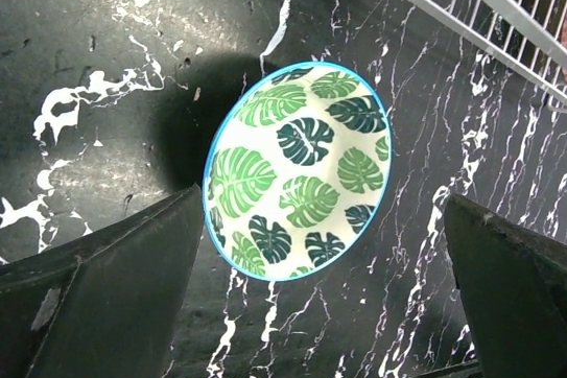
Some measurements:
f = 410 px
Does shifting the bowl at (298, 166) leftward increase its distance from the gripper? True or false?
True

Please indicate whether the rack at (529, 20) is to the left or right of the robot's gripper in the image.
right

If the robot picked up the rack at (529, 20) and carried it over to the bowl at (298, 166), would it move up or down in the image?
down

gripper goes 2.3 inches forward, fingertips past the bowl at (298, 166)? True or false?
False

